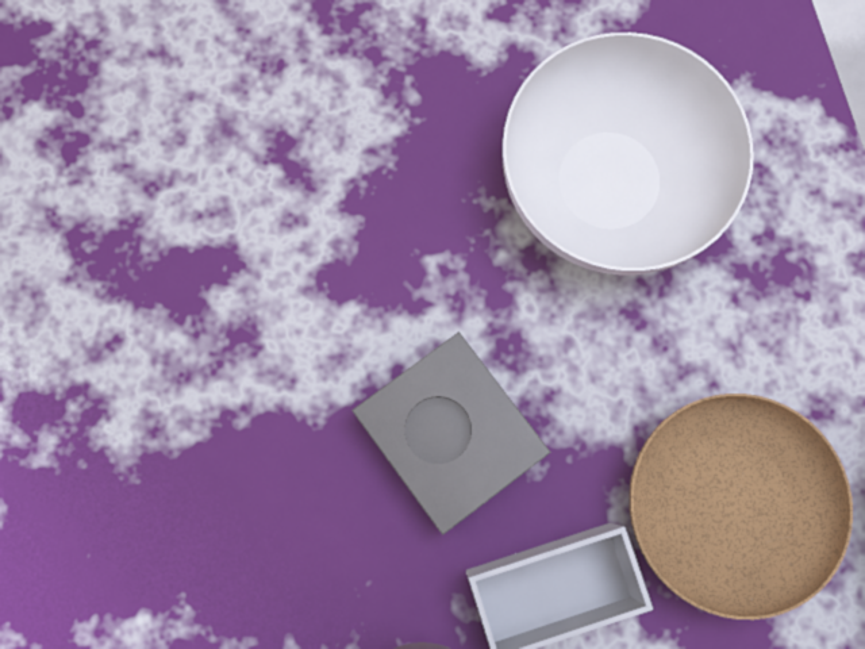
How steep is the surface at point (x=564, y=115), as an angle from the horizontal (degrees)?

37°

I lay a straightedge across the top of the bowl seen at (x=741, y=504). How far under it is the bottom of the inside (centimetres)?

2.4 cm

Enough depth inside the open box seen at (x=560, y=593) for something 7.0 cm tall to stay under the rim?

No

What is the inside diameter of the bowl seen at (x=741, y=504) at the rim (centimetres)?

10.8 cm

